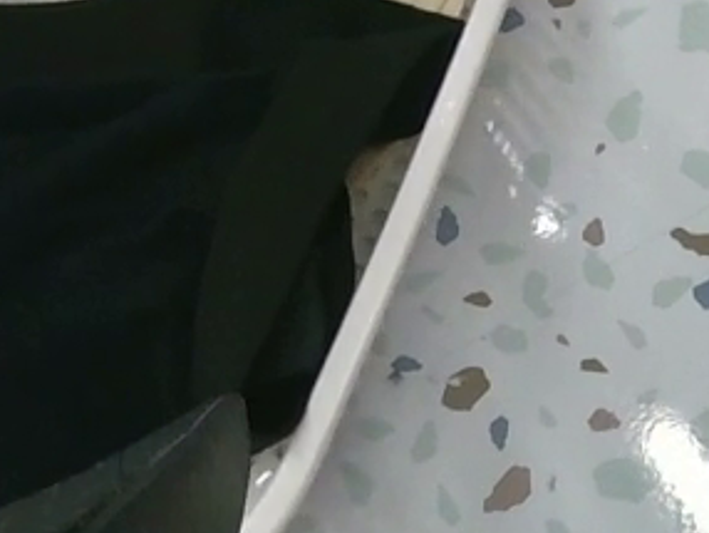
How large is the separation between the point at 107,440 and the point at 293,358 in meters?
0.079

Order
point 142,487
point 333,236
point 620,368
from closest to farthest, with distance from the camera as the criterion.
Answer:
1. point 142,487
2. point 333,236
3. point 620,368

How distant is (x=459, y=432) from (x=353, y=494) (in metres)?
0.045

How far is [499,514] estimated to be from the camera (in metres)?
0.340

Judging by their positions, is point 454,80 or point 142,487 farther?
point 454,80

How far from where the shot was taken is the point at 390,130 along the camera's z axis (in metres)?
0.309

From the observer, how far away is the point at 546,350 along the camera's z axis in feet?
1.166

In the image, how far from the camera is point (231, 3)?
0.354m

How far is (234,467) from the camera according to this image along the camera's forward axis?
0.143m

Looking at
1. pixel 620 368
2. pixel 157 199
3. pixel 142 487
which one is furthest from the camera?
pixel 620 368

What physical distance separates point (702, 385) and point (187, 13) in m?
0.223

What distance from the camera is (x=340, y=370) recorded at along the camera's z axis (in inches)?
11.01

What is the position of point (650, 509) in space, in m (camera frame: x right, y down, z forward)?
(0.103, 0.085, 0.328)

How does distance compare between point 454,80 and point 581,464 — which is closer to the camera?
point 454,80

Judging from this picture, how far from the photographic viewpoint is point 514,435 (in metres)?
0.348

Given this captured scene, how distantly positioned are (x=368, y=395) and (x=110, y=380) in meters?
0.097

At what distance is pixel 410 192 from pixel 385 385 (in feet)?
0.328

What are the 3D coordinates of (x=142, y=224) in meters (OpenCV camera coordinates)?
(-0.065, -0.013, 0.318)

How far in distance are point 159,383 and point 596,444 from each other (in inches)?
5.93

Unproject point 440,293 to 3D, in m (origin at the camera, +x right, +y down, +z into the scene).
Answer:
(0.033, 0.011, 0.373)

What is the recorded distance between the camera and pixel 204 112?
0.328 metres

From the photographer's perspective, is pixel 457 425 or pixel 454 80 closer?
pixel 454 80

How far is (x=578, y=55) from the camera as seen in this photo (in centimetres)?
39.2
